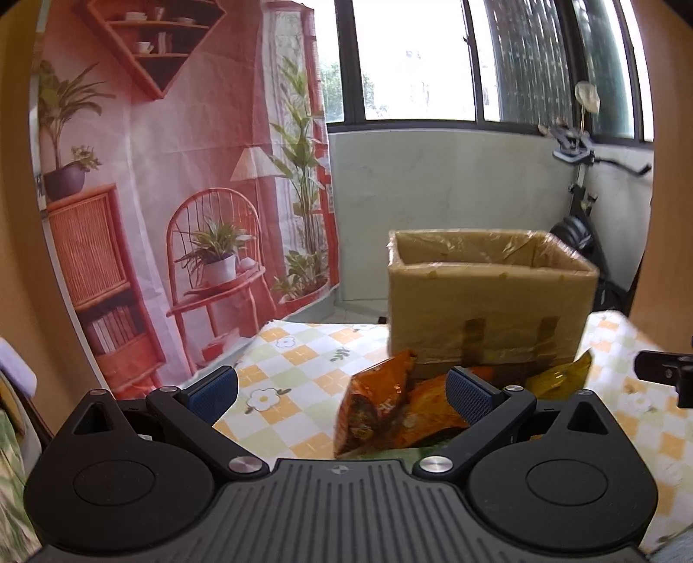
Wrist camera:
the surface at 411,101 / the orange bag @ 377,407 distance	184.1 centimeters
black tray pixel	not in the image
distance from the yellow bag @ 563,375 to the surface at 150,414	42.5 centimeters
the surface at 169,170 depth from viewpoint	83.2 centimeters
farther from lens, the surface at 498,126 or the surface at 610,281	the surface at 498,126
